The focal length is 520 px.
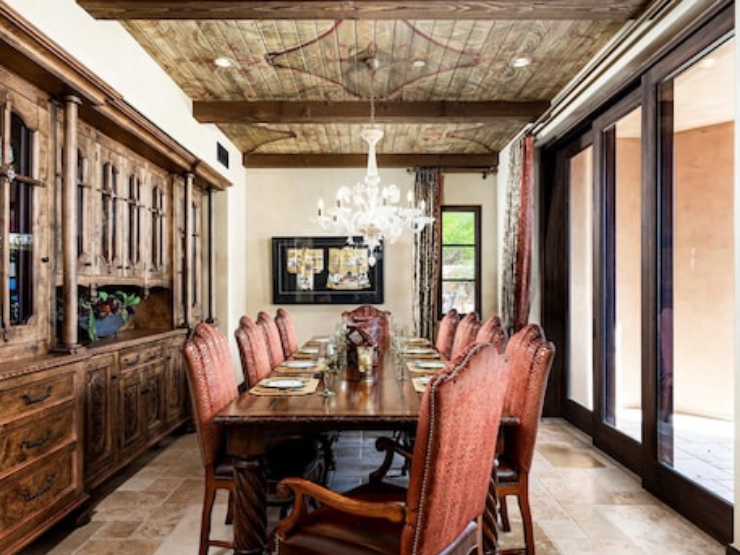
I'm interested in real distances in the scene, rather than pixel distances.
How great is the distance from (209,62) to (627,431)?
415 cm

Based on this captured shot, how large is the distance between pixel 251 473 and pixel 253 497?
0.10 metres

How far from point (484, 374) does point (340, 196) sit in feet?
8.68

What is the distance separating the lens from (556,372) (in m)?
5.20

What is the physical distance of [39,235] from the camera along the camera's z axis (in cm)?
255

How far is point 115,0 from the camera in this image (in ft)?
9.02

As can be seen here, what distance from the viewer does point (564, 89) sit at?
4.41m

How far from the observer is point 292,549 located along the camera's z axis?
64.2 inches

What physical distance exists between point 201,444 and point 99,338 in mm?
1673

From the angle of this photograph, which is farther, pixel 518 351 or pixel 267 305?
pixel 267 305

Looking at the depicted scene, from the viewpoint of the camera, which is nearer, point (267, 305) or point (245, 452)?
point (245, 452)

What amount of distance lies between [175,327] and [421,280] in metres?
3.18

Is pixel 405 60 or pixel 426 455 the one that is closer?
pixel 426 455

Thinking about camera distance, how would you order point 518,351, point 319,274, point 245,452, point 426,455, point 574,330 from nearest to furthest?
point 426,455
point 245,452
point 518,351
point 574,330
point 319,274

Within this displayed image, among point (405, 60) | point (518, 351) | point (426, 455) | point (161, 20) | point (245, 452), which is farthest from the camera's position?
point (405, 60)

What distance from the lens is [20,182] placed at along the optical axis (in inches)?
95.9

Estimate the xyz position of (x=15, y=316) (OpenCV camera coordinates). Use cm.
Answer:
(-168, 18, 239)

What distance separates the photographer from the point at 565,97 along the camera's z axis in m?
4.28

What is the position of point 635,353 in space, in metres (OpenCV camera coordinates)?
(2.24, 0.64, 4.41)

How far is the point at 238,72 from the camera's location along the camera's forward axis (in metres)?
4.06

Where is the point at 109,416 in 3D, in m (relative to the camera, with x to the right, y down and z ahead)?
(-1.61, 0.86, 3.11)

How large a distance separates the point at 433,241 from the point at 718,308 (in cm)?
306

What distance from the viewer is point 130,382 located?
3.42m
